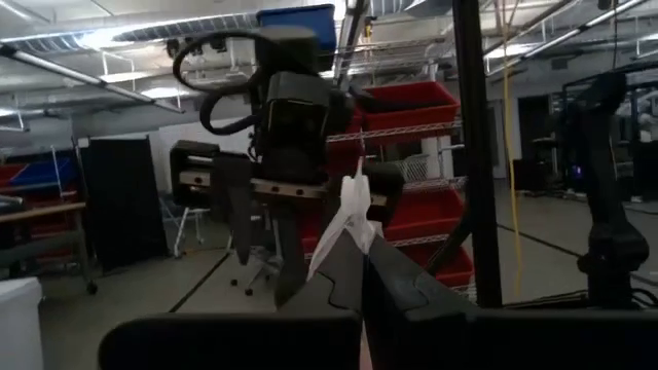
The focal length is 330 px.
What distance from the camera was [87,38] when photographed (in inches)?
140.89

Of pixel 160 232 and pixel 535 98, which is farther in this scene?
pixel 535 98

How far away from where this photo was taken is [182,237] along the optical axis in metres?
4.805

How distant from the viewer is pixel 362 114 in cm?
196.7

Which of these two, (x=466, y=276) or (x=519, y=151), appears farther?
(x=519, y=151)

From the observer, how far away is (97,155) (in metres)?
3.928

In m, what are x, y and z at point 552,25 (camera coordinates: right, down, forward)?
(3.195, -2.351, 4.749)

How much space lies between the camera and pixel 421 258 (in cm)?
204.6

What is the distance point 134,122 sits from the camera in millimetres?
5103

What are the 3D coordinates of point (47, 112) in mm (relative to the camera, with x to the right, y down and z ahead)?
(-4216, -1124, 4898)

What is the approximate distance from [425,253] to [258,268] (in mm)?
2152

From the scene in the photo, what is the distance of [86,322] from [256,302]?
4.683ft

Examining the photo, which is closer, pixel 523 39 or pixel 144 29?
pixel 144 29

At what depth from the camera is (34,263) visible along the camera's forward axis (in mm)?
3512

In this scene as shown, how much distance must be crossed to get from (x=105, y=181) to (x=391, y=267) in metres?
4.749

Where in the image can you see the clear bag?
(352, 210)

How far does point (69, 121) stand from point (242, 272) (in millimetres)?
3799

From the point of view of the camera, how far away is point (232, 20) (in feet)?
11.562
